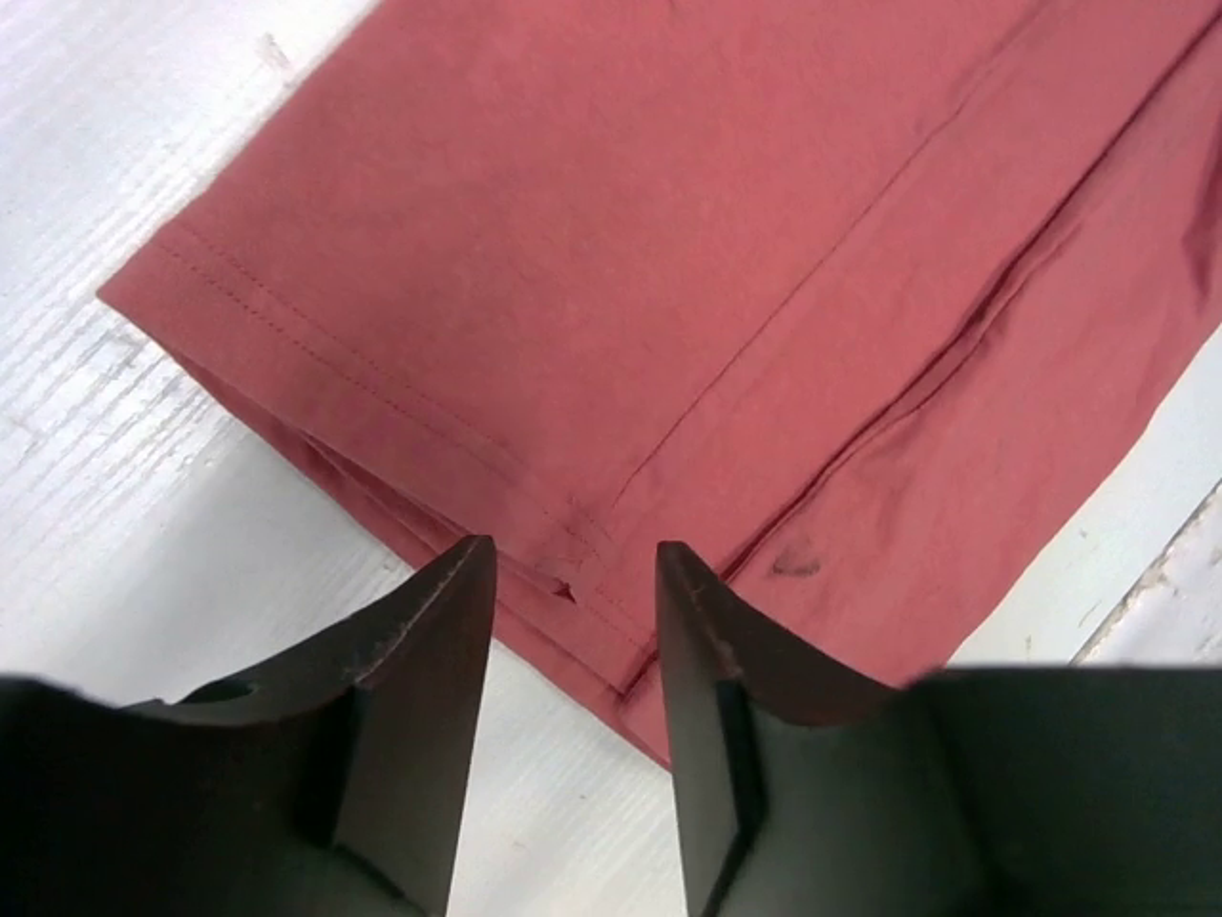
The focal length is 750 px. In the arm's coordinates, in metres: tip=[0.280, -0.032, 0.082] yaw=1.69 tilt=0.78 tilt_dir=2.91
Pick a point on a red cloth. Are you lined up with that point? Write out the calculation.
Red cloth: pixel (816, 291)
Spot straight below the gripper: (511, 496)
Gap right in the picture ~ 0.094 m
Gap up in the picture ~ 0.058 m
Picture right, in the arm's axes = (cos(yaw), sin(yaw)) = (cos(1.69), sin(1.69)) = (-0.119, 0.993)
Picture up, in the arm's axes = (-sin(yaw), cos(yaw)) = (-0.993, -0.119)
Move = gap right * picture right + gap up * picture up = 0.094 * (-0.119, 0.993) + 0.058 * (-0.993, -0.119) = (-0.069, 0.086) m
New position = tip + move = (0.280, -0.032) + (-0.069, 0.086) = (0.211, 0.054) m
Distance to move = sqrt((-0.069)**2 + 0.086**2) = 0.110 m
Lined up (within 0.02 m)? 0.110 >= 0.02, so no
